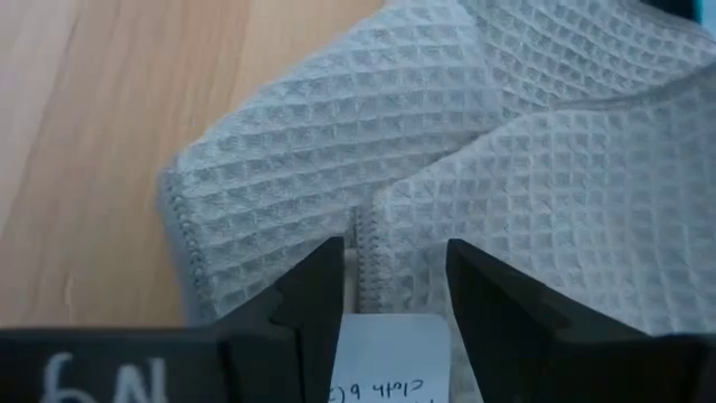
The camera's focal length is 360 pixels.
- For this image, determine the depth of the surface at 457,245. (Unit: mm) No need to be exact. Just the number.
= 100
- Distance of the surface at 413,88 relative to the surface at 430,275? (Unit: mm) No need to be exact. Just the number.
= 63
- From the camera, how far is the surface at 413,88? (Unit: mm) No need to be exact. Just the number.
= 123
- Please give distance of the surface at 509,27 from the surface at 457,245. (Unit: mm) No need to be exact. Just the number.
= 93
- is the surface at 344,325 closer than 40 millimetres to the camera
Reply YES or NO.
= NO
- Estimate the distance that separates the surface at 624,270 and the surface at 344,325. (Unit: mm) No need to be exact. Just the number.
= 112
